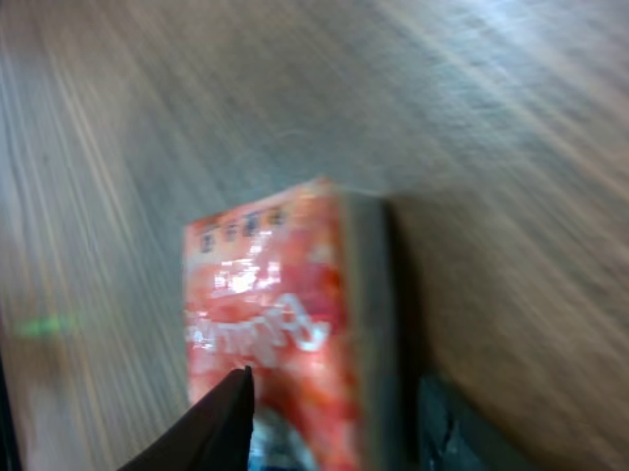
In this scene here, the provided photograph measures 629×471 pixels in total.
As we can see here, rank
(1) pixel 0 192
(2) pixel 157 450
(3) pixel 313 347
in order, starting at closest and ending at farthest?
(2) pixel 157 450, (3) pixel 313 347, (1) pixel 0 192

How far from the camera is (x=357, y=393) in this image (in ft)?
0.262

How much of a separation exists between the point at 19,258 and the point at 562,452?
0.344m

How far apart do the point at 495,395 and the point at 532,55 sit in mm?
71

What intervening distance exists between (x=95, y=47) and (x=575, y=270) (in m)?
0.249

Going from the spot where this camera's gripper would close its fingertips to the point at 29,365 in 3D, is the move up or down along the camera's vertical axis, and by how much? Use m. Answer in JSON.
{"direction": "down", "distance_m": 0.051}

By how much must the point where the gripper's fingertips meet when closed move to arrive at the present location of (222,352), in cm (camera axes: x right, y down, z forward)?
(-2.6, -0.7, 0.5)

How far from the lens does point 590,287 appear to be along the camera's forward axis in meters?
0.077

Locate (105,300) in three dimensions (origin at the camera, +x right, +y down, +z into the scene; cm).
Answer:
(-10.2, 3.2, 21.3)

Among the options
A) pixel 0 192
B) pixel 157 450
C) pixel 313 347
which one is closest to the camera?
pixel 157 450

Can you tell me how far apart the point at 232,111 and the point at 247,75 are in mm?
13

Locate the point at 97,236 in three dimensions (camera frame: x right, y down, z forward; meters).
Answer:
(-0.110, 0.000, 0.220)

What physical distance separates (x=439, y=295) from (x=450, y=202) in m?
0.021

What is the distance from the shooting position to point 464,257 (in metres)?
0.093

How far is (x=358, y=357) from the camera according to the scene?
0.082 meters

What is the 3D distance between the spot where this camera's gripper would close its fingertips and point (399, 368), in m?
0.017

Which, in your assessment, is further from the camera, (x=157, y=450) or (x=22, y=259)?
(x=22, y=259)

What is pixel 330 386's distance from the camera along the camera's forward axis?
0.261 feet

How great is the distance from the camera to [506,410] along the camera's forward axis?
86mm

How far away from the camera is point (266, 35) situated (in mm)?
139

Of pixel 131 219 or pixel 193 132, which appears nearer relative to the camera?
pixel 193 132

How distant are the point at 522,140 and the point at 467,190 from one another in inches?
0.60

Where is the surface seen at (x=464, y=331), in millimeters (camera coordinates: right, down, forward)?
(33, 21, 93)

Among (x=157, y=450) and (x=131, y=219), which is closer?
(x=157, y=450)

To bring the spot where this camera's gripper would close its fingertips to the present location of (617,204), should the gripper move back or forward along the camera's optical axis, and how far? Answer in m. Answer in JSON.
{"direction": "back", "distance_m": 0.021}

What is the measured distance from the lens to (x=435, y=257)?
98mm

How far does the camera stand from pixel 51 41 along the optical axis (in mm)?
274
